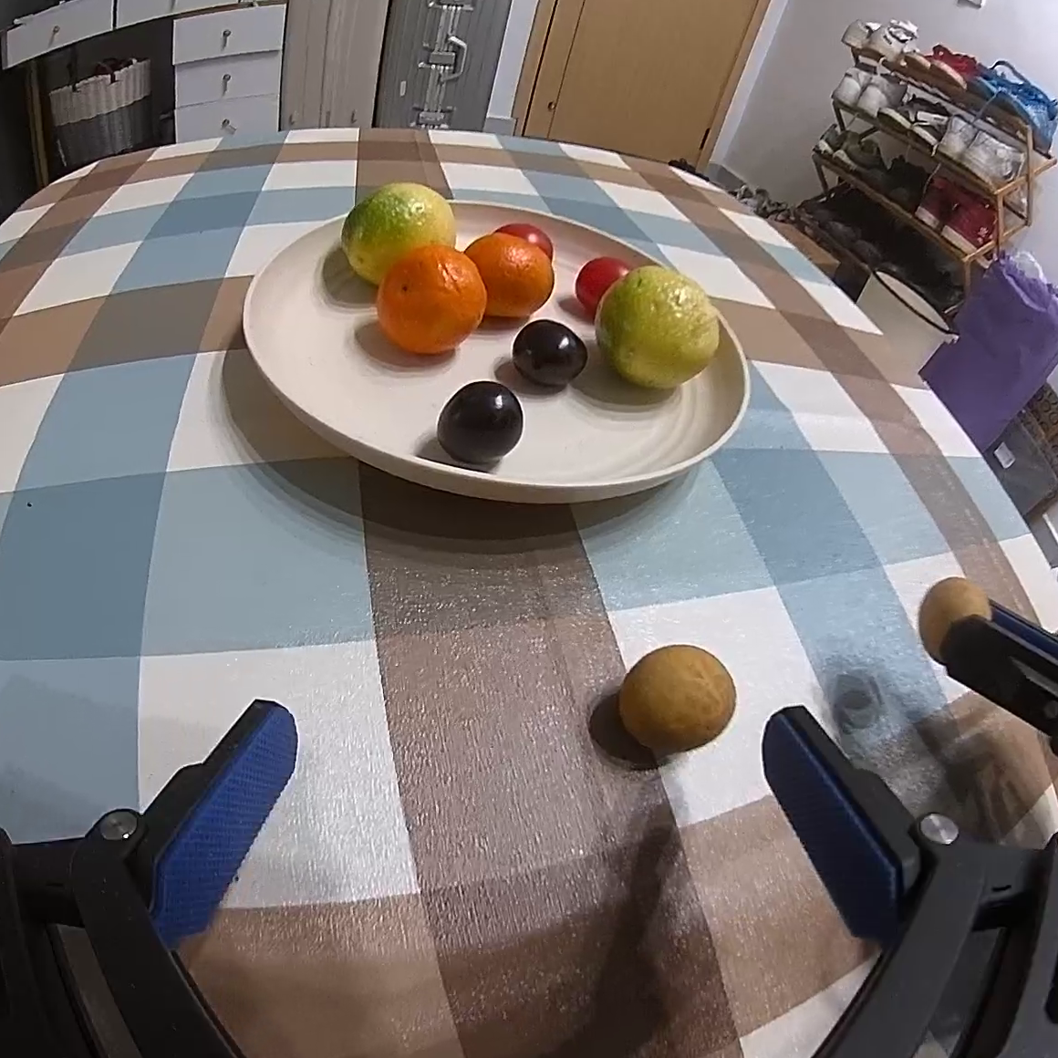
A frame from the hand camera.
> What's farther from the viewpoint: the plate or the small round brown fruit seen at column 679, row 695?
The plate.
> What's the small round brown fruit seen at column 679, row 695's width, in m?
That'd be about 0.027 metres.
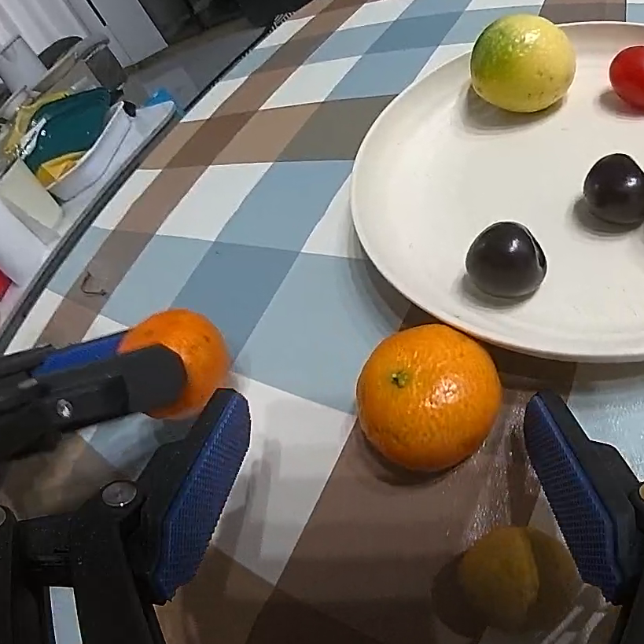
> What's farther from the viewpoint: the plate seen at column 444, row 163 or the orange seen at column 427, row 391?
The plate.
> What's the orange seen at column 427, row 391's width, in m?
That'd be about 0.038 metres.
